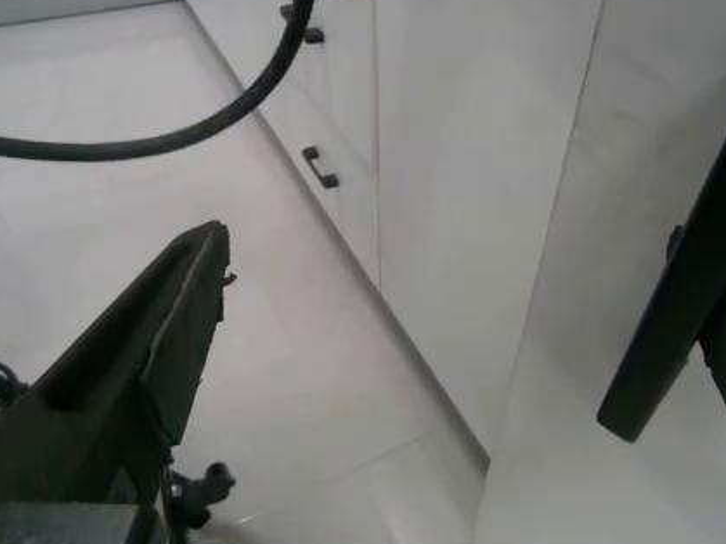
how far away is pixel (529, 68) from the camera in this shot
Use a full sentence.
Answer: Pixel (529, 68) appears at a camera distance of 35.9cm.
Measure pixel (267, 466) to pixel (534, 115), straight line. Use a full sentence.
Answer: The real-world distance between pixel (267, 466) and pixel (534, 115) is approximately 57.5cm.
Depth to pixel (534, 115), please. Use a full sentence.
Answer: In this image, the depth of pixel (534, 115) is roughly 36.9cm.
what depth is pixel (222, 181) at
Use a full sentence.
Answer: Looking through the camera, pixel (222, 181) is about 116.9cm away.
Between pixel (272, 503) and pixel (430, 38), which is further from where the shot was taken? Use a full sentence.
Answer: Comparing how far pixel (430, 38) and pixel (272, 503) are from the camera, the farther is pixel (272, 503).
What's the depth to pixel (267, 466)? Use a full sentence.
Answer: Looking through the camera, pixel (267, 466) is about 75.0cm away.
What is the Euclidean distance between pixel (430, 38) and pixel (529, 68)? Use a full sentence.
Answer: The vector from pixel (430, 38) to pixel (529, 68) has a length of 13.5cm.
